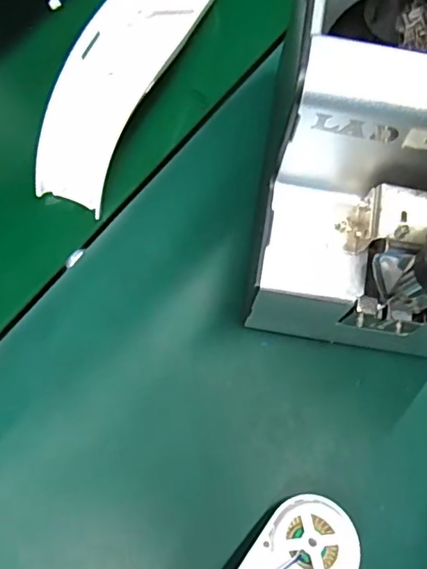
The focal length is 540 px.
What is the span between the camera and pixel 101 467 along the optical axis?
295 mm

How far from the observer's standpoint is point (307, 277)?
255mm

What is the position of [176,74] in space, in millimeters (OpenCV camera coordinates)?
(-24, -137, 371)

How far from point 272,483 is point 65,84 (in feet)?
0.85

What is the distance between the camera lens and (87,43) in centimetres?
34.3

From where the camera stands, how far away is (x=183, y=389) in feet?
1.00

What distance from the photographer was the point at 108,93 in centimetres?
34.9

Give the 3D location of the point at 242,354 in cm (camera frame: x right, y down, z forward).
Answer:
(1.7, 4.2, 31.4)

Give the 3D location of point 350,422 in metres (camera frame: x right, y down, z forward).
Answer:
(0.081, 0.082, 0.308)

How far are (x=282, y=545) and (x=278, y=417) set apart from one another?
0.07 metres

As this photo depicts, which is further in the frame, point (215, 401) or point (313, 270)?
point (215, 401)

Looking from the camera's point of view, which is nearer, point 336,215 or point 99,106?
point 336,215

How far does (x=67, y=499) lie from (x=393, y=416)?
0.629 feet

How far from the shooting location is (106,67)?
0.35m

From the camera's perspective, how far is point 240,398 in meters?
0.31

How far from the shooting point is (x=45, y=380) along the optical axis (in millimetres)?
304

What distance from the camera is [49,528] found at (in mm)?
286

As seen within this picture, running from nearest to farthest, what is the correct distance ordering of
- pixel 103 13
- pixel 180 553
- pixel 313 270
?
pixel 313 270 < pixel 180 553 < pixel 103 13

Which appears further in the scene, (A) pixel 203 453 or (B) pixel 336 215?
(A) pixel 203 453

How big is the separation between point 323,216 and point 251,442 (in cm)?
13.4

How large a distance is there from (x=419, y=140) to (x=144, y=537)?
238 millimetres

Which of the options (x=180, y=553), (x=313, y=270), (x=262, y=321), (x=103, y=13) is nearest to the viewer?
(x=313, y=270)

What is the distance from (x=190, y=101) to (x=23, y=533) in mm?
290
